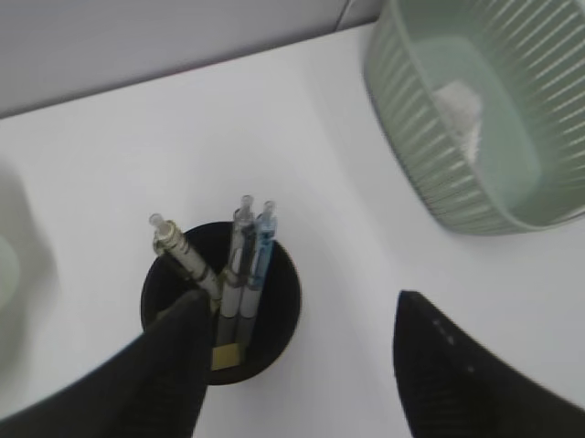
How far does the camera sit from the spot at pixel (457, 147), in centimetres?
approx. 30.0 cm
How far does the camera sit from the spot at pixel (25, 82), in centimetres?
approx. 31.0 cm
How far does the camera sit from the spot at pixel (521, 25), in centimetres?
approx. 39.3 cm
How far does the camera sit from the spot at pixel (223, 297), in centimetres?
approx. 26.0 cm
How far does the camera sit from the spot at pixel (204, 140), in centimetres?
approx. 36.0 cm
